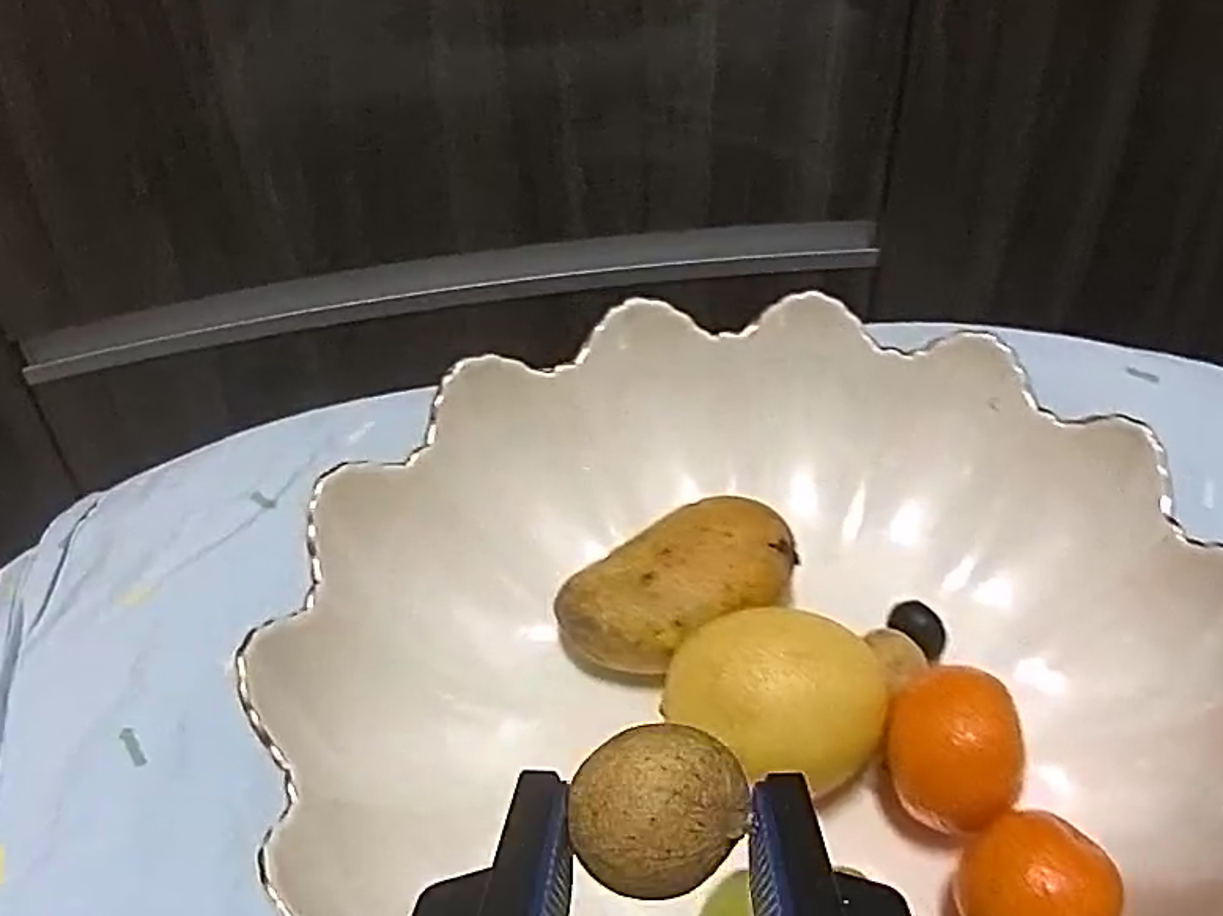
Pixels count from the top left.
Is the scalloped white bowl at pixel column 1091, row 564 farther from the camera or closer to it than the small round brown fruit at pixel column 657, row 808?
farther

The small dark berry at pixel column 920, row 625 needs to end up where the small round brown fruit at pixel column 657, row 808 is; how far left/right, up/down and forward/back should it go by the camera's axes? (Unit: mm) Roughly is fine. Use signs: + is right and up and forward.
[-81, -8, -181]

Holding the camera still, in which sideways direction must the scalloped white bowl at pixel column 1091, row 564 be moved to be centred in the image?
left

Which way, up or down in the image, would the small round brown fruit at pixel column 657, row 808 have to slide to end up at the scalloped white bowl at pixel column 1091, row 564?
up

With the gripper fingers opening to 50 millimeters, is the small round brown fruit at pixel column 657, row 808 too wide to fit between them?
no

